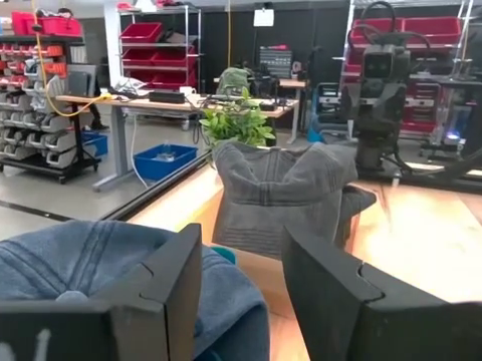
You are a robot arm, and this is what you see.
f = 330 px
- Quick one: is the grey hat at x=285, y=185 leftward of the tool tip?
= no
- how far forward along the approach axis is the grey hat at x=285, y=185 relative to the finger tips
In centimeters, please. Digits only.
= 26.5
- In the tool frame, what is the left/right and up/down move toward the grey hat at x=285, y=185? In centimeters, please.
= right by 7.4; down by 7.7
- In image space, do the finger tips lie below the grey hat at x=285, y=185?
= yes
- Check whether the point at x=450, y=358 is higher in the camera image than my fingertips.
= no
